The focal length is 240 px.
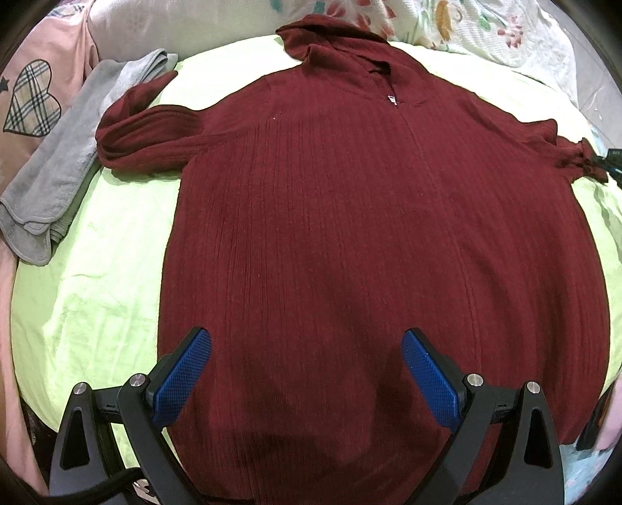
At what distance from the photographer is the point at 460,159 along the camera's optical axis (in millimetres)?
201

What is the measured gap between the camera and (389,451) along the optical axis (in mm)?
106

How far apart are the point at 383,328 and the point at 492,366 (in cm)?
9.3

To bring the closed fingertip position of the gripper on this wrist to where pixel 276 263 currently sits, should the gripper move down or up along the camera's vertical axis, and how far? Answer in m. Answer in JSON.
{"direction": "up", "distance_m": 0.034}

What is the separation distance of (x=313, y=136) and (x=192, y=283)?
0.585 ft

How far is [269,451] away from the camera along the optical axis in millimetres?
111

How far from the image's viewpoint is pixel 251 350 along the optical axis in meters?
0.138

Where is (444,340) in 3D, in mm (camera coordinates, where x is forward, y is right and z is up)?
(132, 89, -51)

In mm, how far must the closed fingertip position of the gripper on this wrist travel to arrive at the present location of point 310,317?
14

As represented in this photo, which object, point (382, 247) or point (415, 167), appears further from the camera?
point (415, 167)

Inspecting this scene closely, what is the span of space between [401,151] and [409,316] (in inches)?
6.35

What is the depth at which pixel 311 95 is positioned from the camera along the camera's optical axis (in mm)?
260

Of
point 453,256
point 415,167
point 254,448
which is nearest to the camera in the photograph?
point 254,448

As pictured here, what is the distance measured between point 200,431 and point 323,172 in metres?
0.218

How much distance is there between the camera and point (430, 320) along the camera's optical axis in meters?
0.138

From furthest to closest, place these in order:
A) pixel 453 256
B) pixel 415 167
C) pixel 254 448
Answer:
pixel 415 167 > pixel 453 256 > pixel 254 448

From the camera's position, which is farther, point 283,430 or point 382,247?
point 382,247

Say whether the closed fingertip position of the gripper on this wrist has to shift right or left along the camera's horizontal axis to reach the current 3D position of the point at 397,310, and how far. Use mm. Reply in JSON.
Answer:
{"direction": "right", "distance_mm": 57}

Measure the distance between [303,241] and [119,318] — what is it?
180 mm

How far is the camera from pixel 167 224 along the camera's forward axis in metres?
0.205

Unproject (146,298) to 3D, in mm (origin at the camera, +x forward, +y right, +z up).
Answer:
(172, -138, -31)

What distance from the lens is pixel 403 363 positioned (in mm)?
128

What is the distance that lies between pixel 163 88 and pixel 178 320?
44.9 centimetres

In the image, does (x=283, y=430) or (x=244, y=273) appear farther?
(x=244, y=273)

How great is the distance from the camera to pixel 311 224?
171 mm

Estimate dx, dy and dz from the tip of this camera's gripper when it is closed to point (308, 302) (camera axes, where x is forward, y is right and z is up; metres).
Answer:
(0.017, 0.001, 0.009)

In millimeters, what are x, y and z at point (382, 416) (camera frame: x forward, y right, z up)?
(116, 45, -92)
